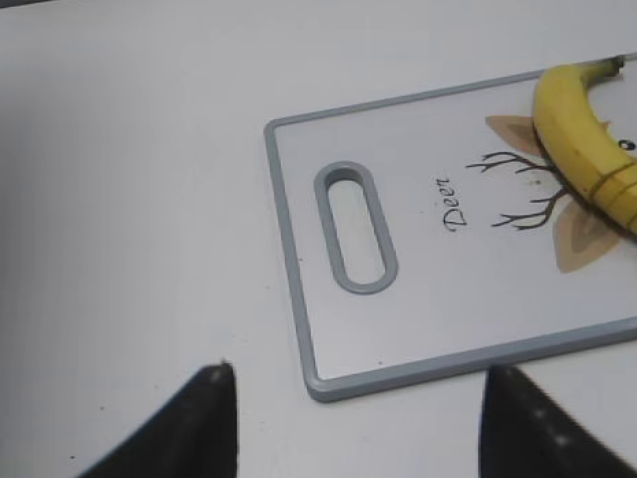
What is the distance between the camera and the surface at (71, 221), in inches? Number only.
17.7
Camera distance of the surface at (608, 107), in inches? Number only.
18.3
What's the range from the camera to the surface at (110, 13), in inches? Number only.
23.6
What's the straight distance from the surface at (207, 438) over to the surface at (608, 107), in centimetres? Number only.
44.2
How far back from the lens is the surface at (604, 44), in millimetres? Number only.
520
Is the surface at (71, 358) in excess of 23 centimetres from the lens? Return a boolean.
true
